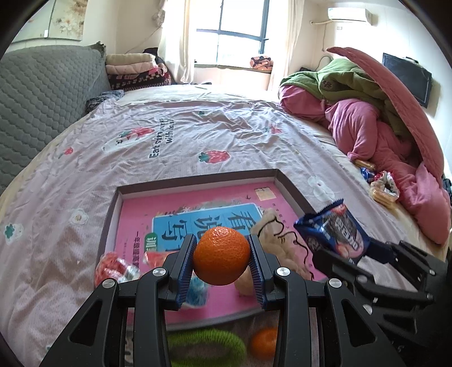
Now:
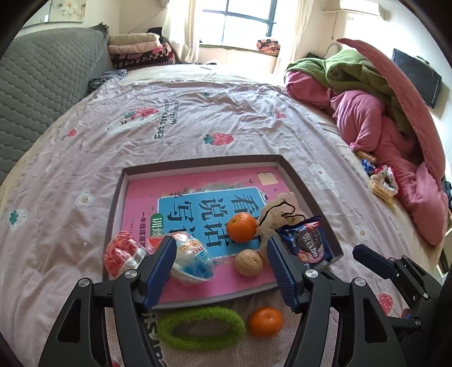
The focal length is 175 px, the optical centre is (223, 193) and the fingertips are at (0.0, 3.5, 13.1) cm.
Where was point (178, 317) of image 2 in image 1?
[172, 340]
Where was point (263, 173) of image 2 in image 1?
[260, 188]
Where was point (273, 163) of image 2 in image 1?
[270, 178]
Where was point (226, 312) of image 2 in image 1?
[224, 334]
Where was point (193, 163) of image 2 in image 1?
[188, 181]
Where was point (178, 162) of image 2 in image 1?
[173, 180]
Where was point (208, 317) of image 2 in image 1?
[205, 341]
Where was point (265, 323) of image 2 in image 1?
[268, 344]
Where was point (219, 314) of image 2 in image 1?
[217, 337]
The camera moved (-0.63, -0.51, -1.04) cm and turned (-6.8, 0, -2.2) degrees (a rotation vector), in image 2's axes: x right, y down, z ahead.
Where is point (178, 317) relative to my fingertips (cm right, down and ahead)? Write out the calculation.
Same point in image 1: (172, 340)
Lens distortion: too large to triangulate
Depth by eye ≈ 13.7 cm
Right of the camera ≈ -4.4 cm
Down from the camera ≈ 12.2 cm
Offset = (right, down, depth) - fingertips = (-4.4, 12.2, 13.7) - (0.0, 3.5, 13.1) = (-4.4, 8.7, 0.6) cm
Between the fingers? no
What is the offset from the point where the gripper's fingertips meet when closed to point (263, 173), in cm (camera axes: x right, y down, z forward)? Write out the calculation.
Same point in image 1: (260, 188)
Lens distortion: small
Corrected for the turn = (260, 188) rotated by (6.8, 0, 2.2) degrees = (261, 168)
Parallax in y = 168 - 173 = -5 px, too small to triangulate
Depth by eye ≈ 32.8 cm
Right of the camera ≈ 7.7 cm
Down from the camera ≈ -3.9 cm
Offset = (right, down, depth) - fingertips = (7.7, -3.9, 32.8) - (0.0, 3.5, 13.1) = (7.7, -7.4, 19.7) cm
Between the fingers? no
